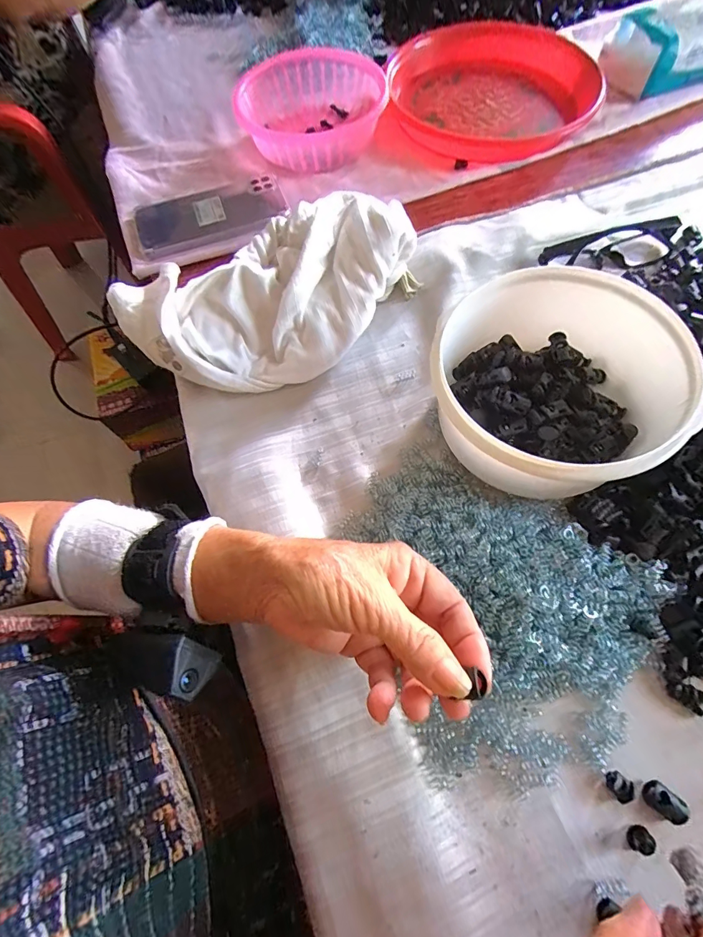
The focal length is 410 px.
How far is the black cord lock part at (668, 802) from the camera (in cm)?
23.4
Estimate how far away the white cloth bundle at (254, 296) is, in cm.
37.1
